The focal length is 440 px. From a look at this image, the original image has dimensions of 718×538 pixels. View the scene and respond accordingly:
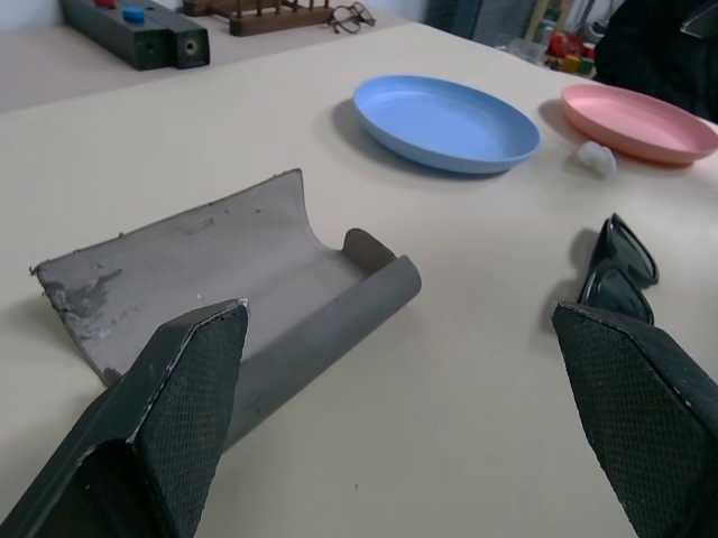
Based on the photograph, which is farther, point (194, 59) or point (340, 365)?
point (194, 59)

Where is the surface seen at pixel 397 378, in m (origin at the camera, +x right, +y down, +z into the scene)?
(0.019, 0.054, 0.223)

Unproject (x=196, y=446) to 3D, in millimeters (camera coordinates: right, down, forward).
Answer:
(-27, 29, 72)

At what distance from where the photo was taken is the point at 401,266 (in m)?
0.24

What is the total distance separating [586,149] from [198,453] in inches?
19.05

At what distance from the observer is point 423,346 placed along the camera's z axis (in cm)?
24.1

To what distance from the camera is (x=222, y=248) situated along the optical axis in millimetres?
247

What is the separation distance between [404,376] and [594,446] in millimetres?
142

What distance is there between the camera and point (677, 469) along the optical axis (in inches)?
2.47

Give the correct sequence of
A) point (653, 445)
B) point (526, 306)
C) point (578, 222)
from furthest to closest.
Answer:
point (578, 222)
point (526, 306)
point (653, 445)

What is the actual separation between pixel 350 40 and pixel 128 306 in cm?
59.4

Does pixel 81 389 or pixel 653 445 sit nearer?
pixel 653 445

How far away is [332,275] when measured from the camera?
0.866 feet

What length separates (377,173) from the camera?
1.212 feet

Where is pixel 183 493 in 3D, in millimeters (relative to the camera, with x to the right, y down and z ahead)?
(-27, 34, 67)

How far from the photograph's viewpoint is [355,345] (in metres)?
0.23

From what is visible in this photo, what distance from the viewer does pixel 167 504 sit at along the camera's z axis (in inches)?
2.45

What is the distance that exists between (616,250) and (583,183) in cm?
13.4

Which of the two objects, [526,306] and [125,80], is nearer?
[526,306]

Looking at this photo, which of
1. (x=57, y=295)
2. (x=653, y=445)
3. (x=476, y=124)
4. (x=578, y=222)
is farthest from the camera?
(x=476, y=124)

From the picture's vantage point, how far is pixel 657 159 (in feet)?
1.57

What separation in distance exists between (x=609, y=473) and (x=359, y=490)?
0.12 metres

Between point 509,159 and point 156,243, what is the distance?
29.5cm
